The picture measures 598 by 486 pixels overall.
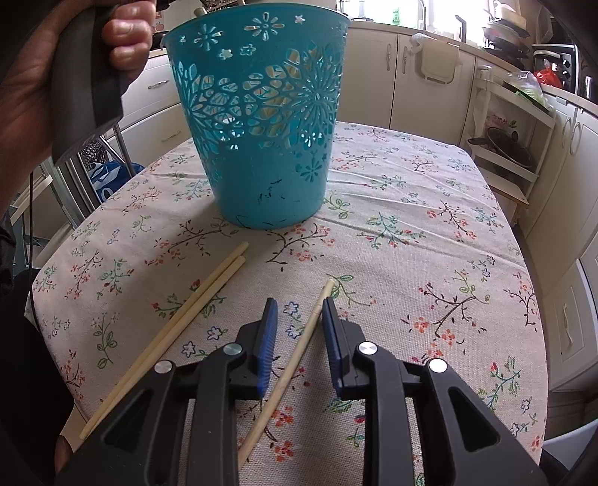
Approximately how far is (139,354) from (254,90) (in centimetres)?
16.6

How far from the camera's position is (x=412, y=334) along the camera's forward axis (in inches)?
4.52

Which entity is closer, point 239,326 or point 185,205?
point 239,326

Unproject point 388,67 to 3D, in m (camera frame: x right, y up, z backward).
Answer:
(0.405, 0.840, -0.744)

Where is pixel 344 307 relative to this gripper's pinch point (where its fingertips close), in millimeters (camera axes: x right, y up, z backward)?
(25, 3, -2)

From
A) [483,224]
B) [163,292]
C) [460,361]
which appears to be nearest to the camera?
[460,361]

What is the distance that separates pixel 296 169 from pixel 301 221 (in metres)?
0.049

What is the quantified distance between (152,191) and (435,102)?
114.1 centimetres

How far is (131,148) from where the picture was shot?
85.2 centimetres

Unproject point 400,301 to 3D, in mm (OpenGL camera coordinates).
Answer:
(62, -32, -131)

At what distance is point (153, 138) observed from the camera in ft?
3.123

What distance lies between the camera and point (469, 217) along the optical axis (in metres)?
0.187

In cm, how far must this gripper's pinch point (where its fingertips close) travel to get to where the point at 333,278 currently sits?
3.3

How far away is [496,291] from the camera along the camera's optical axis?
0.126 m

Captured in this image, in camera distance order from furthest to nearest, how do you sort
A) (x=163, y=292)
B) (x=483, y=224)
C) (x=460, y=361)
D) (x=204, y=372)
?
(x=483, y=224) > (x=163, y=292) > (x=460, y=361) > (x=204, y=372)

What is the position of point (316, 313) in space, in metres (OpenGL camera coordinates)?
(0.009, -0.036, -0.129)

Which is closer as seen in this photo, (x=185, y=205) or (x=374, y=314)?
(x=374, y=314)

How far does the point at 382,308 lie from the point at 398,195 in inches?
5.14

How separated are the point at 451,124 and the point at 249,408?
1.224m

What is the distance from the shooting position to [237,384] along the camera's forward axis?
2.48 inches

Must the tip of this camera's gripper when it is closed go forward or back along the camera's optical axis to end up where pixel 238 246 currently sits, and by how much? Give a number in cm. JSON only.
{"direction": "forward", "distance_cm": 3.6}

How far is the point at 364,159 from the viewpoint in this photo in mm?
269

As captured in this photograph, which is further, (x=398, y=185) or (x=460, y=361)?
(x=398, y=185)

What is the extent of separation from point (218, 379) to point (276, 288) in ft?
0.275

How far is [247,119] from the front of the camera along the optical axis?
4.43 inches

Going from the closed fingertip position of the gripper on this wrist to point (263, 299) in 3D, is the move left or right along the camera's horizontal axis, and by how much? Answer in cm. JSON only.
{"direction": "left", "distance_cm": 2.4}

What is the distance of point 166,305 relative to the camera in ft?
0.432
